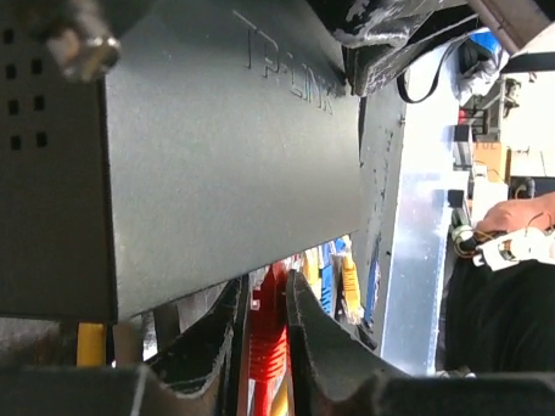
(1) Give the depth of the surface at <383, 114> relative to the camera. In centimetres, please. Leave out the unit.
Solution: 35.9
(2) Estimate depth: the surface at <391, 60>. In centimetres, please. Leave out the unit.
Solution: 16.8
(3) How far away from the viewer does the surface at <168, 130> sit, in centimetres? Leave out the unit.
Solution: 8.0
(4) When you look at this photo, can you tell me which of the two, the surface at <196, 174> or the surface at <365, 288>, is positioned farther away from the camera that took it?
Solution: surface at <365, 288>
(5) What's the distance to the surface at <1, 68> from the camera position, in centimetres? Leave out the unit.
Solution: 6.9
(6) For this image, is the surface at <66, 150> less than 10 centimetres away from the camera?
Solution: Yes
(7) So how far is the surface at <1, 68> from the surface at <168, 130>, in centimetres? Leave out the unit.
Solution: 2.6
